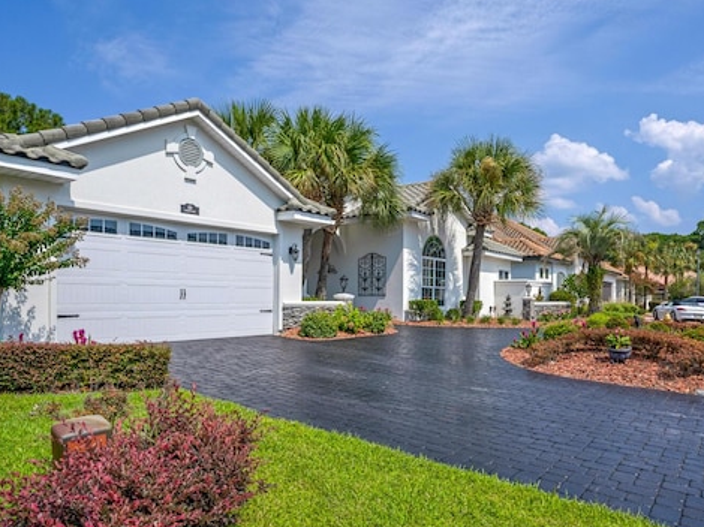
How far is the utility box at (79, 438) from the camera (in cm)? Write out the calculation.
Endpoints: (51, 446), (111, 425)
True span ≈ 40.5 cm
Span in the image = √((111 − 51)² + (446 − 425)²) = 64 px
Focal length ≈ 490 px
Depth = focal length × true span ÷ span in the image = 490 × 40.5 ÷ 64 = 310.1 cm
